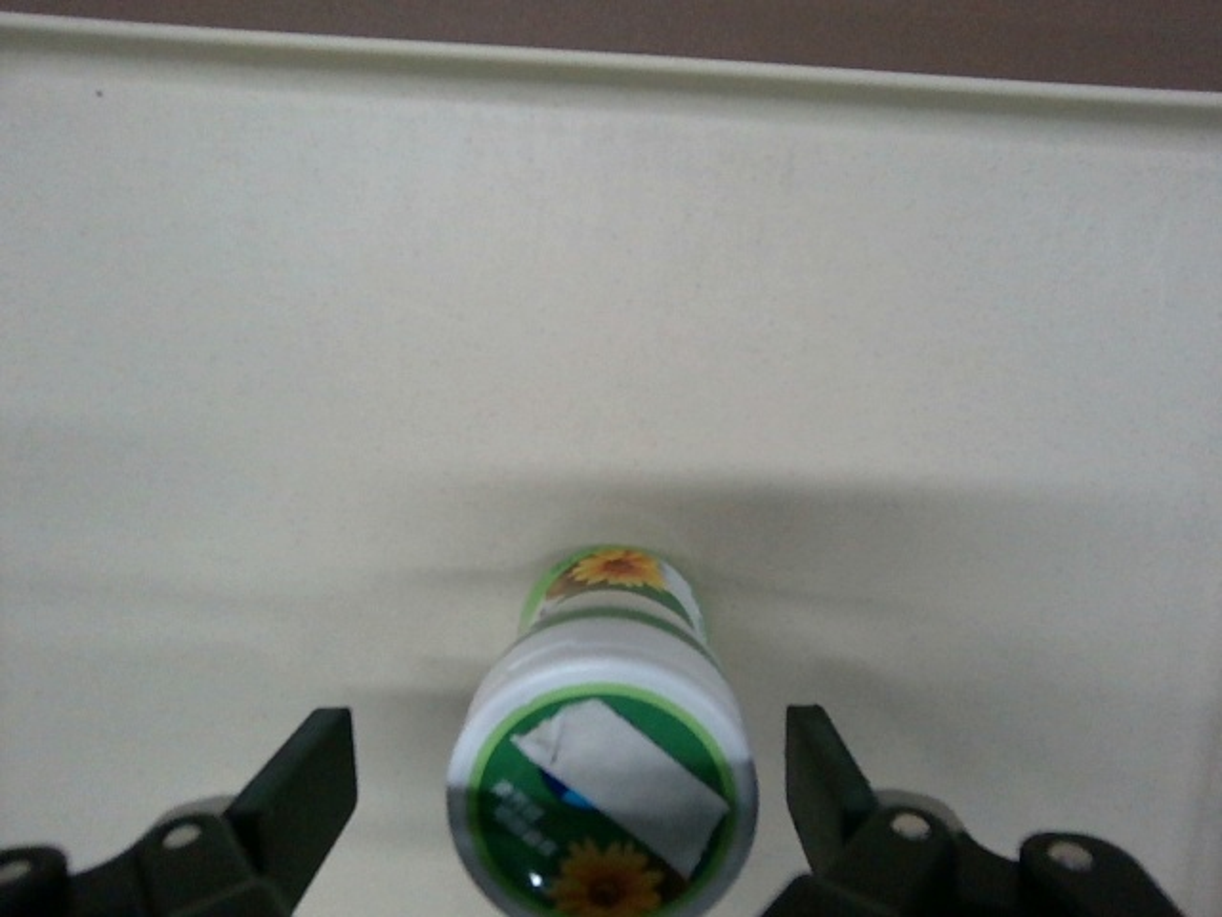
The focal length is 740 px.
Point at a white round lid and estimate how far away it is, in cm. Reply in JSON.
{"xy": [600, 767], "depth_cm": 12.4}
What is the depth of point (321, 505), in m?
0.204
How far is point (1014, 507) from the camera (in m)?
0.201
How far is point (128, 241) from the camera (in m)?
0.195
